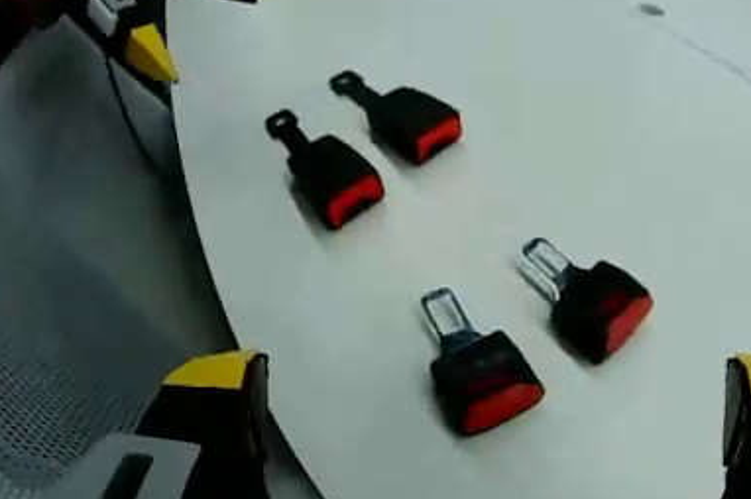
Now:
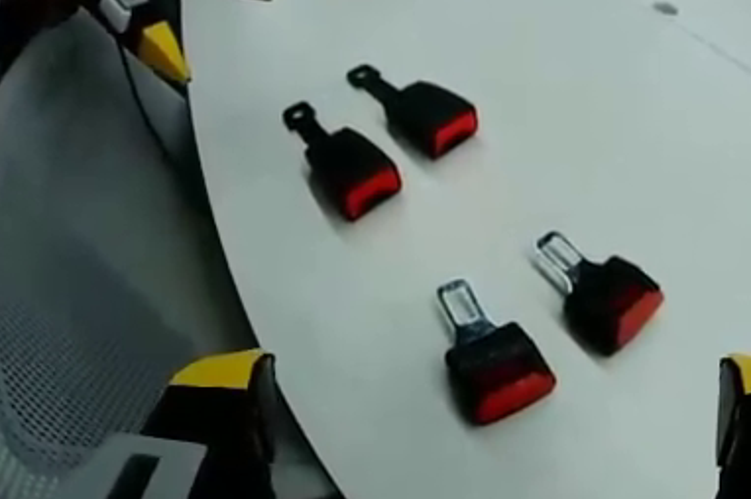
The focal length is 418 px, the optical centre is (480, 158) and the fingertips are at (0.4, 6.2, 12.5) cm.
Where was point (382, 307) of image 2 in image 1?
[367, 317]
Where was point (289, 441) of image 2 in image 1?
[277, 452]
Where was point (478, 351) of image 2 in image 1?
[465, 361]
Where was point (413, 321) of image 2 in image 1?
[398, 330]
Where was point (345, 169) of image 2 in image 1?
[327, 177]
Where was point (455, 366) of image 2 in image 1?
[440, 376]
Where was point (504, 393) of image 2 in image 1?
[491, 403]
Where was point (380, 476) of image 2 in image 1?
[368, 487]
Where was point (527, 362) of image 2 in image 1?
[514, 371]
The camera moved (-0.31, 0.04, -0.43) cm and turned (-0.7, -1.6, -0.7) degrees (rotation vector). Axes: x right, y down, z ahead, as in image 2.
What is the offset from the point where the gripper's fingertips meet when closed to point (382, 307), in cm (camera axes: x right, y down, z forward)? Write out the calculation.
In image 1: (367, 317)
Lens distortion: too large to triangulate
Depth by eye ≈ 24.8 cm
Right of the camera ≈ -6.2 cm
Down from the camera ≈ 9.4 cm
Offset = (right, down, depth) − fingertips = (-6.2, 9.4, 24.8) − (0.4, 6.2, 12.5) = (-6.6, 3.2, 12.3) cm
If I closed now, would that point be between the fingertips? no
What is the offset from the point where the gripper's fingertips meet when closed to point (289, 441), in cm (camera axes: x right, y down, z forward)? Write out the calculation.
In image 1: (277, 452)
Lens distortion: too large to triangulate
Depth by eye ≈ 18.8 cm
Right of the camera ≈ -11.4 cm
Down from the camera ≈ 16.9 cm
Offset = (right, down, depth) − fingertips = (-11.4, 16.9, 18.8) − (0.4, 6.2, 12.5) = (-11.8, 10.7, 6.3) cm
If I closed now, would that point be between the fingertips? no
